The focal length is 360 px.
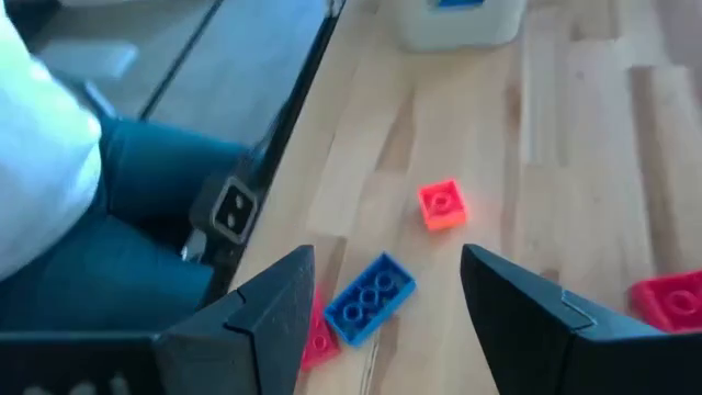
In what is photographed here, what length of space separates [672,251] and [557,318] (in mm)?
250

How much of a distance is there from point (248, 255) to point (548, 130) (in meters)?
0.29

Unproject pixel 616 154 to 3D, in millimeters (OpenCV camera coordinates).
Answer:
(207, -36, 282)

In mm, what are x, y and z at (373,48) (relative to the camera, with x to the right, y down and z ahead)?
(17, -179, 421)

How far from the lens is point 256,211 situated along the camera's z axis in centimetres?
33.0

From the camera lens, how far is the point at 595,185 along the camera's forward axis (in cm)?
27.4

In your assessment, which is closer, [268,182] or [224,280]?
[224,280]

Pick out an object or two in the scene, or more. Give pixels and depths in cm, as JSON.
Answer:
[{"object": "blue brick", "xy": [371, 296], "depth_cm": 25.9}, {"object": "small orange brick", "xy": [441, 205], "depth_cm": 28.0}, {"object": "red brick", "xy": [319, 337], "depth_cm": 24.9}]

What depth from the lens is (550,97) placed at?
32.7cm

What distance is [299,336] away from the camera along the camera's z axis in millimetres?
88

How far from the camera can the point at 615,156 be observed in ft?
0.92

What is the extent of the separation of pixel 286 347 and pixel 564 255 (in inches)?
9.49

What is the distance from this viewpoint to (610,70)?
0.33 m

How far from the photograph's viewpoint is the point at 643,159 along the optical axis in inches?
10.81

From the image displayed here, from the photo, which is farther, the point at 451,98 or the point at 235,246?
the point at 451,98

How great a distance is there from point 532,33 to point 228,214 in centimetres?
35.7

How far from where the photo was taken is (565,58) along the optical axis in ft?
1.13

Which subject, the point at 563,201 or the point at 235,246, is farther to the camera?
the point at 235,246
